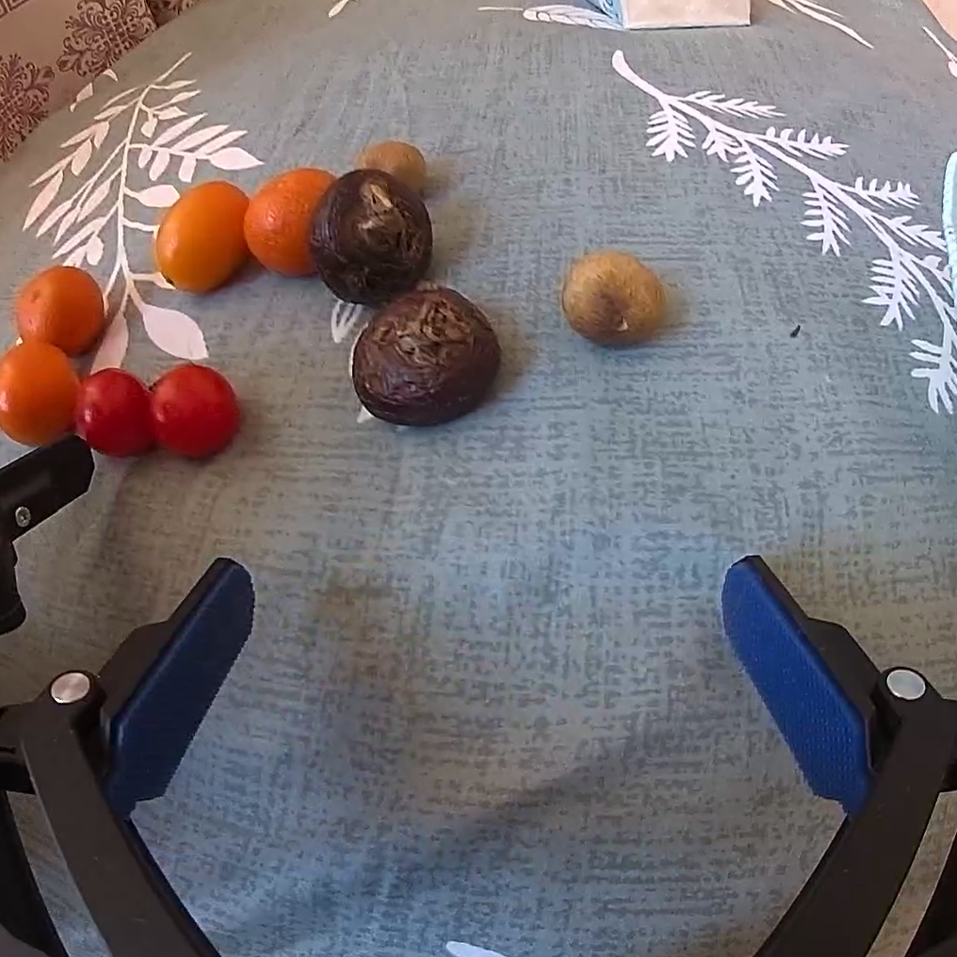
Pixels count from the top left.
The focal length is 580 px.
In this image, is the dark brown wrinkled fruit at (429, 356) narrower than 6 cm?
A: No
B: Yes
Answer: B
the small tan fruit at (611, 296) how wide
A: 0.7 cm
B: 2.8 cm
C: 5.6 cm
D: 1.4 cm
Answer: B
